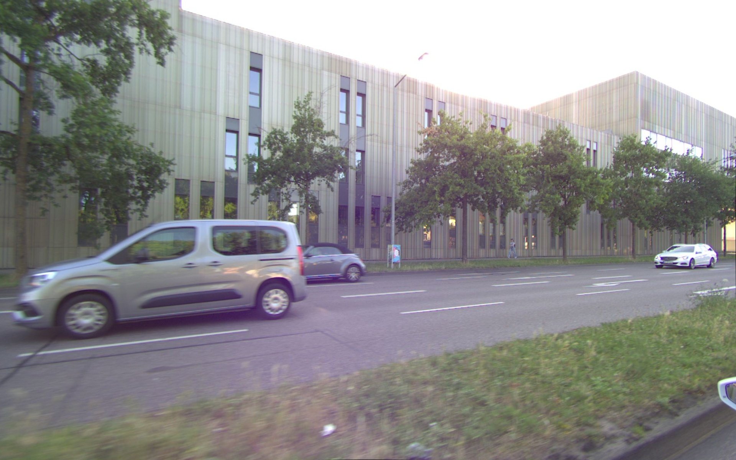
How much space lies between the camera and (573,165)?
25.3 m

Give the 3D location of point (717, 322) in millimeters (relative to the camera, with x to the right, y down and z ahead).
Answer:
(4856, 1208, 5282)

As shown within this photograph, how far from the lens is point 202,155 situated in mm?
21567

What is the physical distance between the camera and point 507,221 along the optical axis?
34.8 metres

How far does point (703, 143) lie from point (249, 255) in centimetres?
7436

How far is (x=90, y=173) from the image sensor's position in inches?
570

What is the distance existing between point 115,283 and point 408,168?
19.3 metres

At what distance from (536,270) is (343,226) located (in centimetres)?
1260

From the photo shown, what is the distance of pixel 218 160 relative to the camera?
22.1 m

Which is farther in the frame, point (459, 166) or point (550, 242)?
point (550, 242)

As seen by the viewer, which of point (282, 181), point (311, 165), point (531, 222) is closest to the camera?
point (311, 165)

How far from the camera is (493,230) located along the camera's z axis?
33917mm

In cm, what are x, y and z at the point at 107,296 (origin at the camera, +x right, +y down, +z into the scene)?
(-393, 92, 565)

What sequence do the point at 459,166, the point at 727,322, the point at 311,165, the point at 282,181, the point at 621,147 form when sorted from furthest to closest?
the point at 621,147, the point at 459,166, the point at 282,181, the point at 311,165, the point at 727,322

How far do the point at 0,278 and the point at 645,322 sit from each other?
1743cm

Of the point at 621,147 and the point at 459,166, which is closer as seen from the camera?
the point at 459,166

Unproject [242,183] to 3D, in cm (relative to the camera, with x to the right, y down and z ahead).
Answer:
(-772, -284, 2271)

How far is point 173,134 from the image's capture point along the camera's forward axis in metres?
20.9

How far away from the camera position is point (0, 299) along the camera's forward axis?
363 inches

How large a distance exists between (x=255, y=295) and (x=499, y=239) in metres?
30.8

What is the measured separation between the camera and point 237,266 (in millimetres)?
6556

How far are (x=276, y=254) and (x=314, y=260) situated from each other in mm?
806

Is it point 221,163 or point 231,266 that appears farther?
point 221,163
